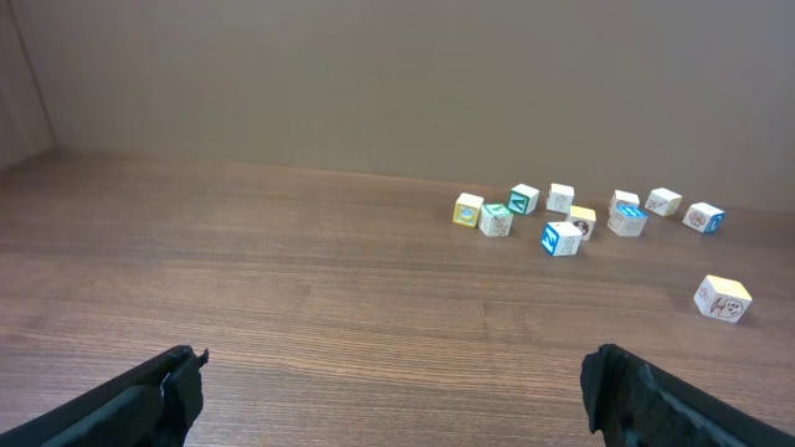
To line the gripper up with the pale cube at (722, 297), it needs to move 313 millimetres to the right.
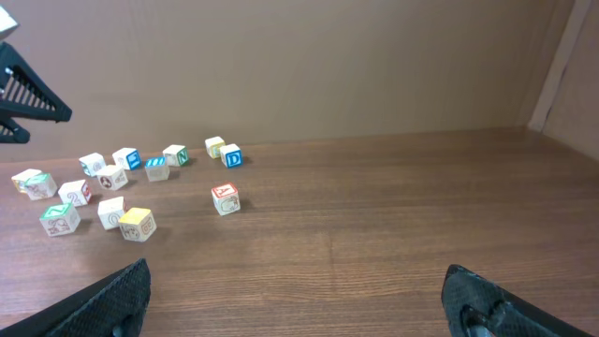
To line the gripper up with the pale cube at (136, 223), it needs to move 199 millimetres to the left.
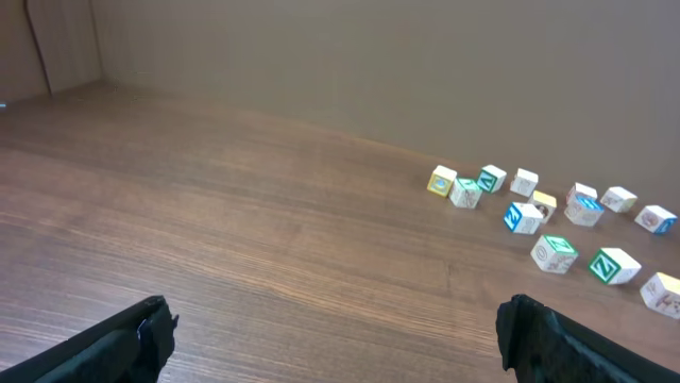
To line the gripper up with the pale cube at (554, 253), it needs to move 239 millimetres to the right.
